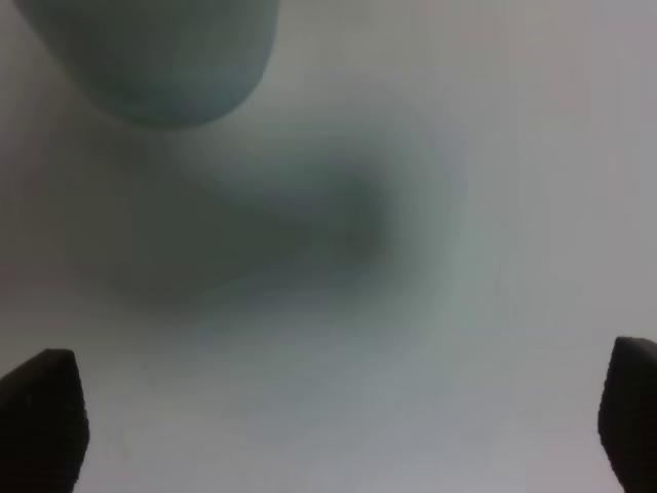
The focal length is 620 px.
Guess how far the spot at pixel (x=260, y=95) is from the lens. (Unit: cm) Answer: 22.9
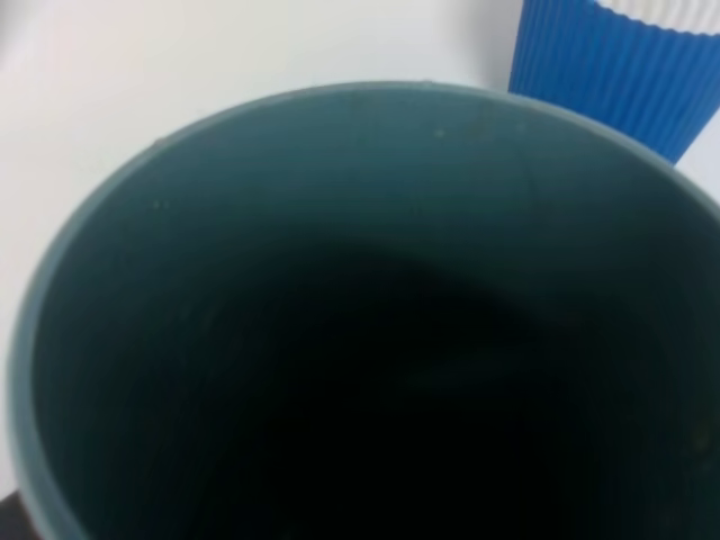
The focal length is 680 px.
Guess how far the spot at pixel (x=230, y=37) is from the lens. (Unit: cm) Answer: 31.0
